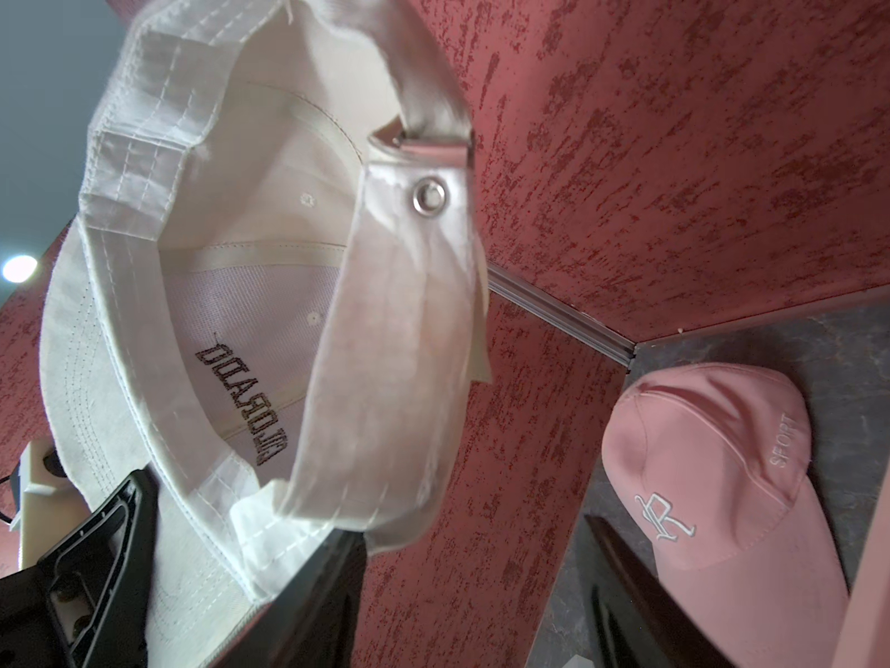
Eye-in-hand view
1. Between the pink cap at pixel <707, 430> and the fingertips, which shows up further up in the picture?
The pink cap at pixel <707, 430>.
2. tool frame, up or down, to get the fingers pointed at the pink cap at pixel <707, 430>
Down.
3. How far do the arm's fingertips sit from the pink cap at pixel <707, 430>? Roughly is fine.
30 cm.
